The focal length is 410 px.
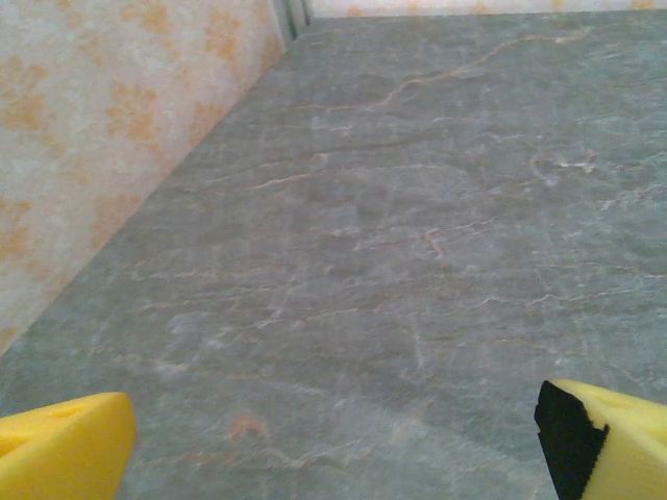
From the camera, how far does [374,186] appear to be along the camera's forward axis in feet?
0.915

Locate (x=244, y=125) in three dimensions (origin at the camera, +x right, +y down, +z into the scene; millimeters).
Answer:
(-75, -112, 364)

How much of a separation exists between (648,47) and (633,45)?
0.035ft

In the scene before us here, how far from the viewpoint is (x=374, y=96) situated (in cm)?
35.1

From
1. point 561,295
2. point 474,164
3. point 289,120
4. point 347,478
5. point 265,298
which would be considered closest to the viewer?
point 347,478

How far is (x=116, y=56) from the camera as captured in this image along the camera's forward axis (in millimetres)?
326

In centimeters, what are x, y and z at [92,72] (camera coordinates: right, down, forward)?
(-18.1, -13.7, 31.1)

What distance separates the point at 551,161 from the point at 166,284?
0.850 ft

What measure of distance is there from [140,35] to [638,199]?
38.3cm

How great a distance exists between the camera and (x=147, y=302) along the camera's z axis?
254mm

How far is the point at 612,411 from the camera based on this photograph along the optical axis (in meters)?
0.072

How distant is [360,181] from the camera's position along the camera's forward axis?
285 mm

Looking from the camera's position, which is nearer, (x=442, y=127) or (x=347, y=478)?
(x=347, y=478)

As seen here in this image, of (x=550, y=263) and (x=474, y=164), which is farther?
(x=474, y=164)

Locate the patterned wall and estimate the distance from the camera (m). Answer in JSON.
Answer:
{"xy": [94, 135], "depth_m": 0.323}

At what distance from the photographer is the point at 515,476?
159 mm

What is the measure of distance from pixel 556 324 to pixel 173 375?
19.5 cm

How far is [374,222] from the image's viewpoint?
0.258 m
